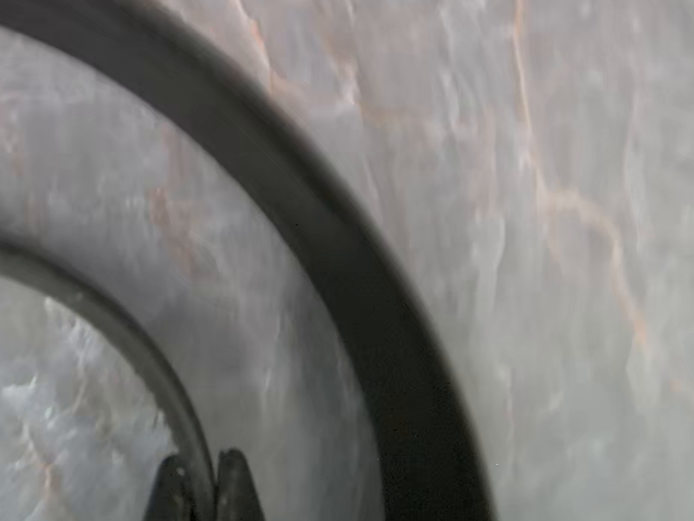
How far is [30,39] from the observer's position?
8.7 centimetres

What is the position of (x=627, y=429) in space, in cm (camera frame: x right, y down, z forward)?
(7.9, 4.5, 18.5)

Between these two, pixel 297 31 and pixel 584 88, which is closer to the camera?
pixel 297 31

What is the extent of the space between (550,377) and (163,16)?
141 mm

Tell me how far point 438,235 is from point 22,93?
0.107 m

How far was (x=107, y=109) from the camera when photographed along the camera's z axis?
9.7 cm

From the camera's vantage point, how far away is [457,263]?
0.486 ft

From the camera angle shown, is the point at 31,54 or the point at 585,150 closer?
the point at 31,54

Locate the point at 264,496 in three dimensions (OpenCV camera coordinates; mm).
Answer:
(-21, 54, 132)

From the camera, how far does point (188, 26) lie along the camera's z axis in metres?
0.099

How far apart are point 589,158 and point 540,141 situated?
1.8 cm

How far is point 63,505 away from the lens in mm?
102

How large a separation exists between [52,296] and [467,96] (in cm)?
11.3

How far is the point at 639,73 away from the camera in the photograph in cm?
17.3

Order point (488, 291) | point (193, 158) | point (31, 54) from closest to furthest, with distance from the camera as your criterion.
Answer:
point (31, 54), point (193, 158), point (488, 291)

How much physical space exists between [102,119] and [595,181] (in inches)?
5.52

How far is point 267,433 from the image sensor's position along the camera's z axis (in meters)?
0.131

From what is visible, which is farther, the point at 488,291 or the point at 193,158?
the point at 488,291

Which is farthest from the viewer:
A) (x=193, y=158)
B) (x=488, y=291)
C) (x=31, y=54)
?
(x=488, y=291)

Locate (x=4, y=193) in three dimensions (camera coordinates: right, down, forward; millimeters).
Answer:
(-67, -12, 86)

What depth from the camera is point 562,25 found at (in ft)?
0.512

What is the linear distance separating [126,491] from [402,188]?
0.308ft

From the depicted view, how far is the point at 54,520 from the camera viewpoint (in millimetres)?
101
